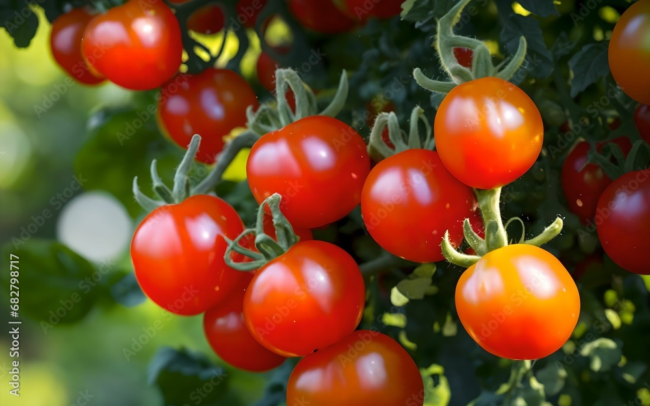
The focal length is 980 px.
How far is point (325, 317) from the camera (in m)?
0.329
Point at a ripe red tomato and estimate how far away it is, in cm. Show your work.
Pixel: (310, 170)
Edge pixels: (246, 170), (368, 169)
Span in the image = sqrt((368 - 246)^2 + (170 - 169)^2) = 122 px
True span ≈ 4.3 cm
Depth = focal length * true span / span in the image = 980 * 4.3 / 122 = 34.5 cm
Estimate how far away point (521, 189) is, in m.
0.377
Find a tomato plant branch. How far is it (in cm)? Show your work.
Pixel: (225, 161)
Edge pixels: (194, 194), (251, 131)
Span in the image = sqrt((251 - 194)^2 + (194 - 131)^2) = 85 px
True span ≈ 3.3 cm
Depth = focal length * true span / span in the image = 980 * 3.3 / 85 = 38.0 cm
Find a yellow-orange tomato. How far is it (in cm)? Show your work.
Pixel: (518, 303)
Edge pixels: (457, 286), (576, 318)
Span in the image = sqrt((576 - 457)^2 + (318 - 286)^2) = 123 px
True span ≈ 3.7 cm
Depth = focal length * true span / span in the image = 980 * 3.7 / 123 = 29.5 cm
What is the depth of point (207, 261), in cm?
35.7
